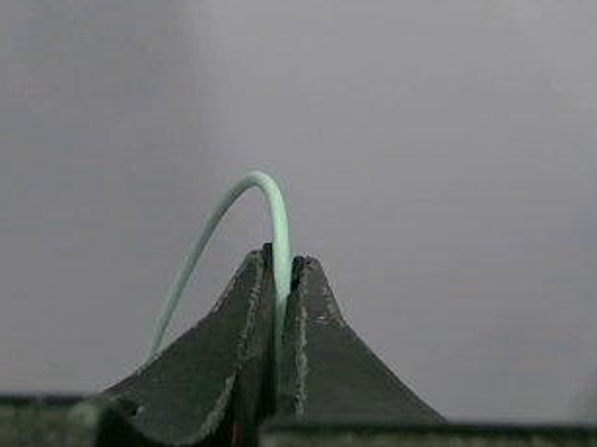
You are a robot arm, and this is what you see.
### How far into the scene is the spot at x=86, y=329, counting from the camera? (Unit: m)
0.883 m.

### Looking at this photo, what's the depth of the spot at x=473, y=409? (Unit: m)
0.885 m.

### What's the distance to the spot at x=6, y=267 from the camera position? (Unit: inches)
34.5 in.

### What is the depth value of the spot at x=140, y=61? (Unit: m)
0.828 m.

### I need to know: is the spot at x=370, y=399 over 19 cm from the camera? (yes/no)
No.

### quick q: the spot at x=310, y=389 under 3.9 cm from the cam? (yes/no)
No.

